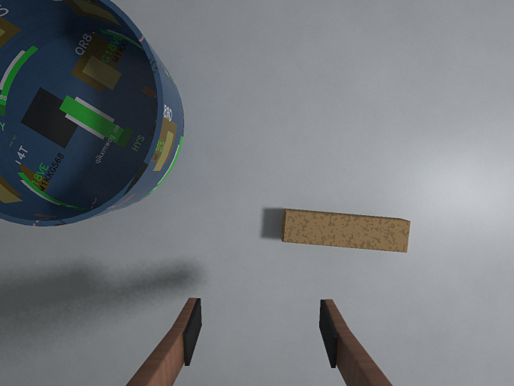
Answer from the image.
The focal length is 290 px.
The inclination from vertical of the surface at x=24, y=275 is 90 degrees.
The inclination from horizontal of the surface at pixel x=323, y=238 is 0 degrees.
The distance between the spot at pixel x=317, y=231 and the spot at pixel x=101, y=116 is 0.177 m.
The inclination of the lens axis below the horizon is 87 degrees.
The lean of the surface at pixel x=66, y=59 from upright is 90 degrees.
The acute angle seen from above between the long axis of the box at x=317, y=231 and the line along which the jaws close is 5 degrees.
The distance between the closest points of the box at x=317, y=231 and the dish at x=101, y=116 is 0.087 m.
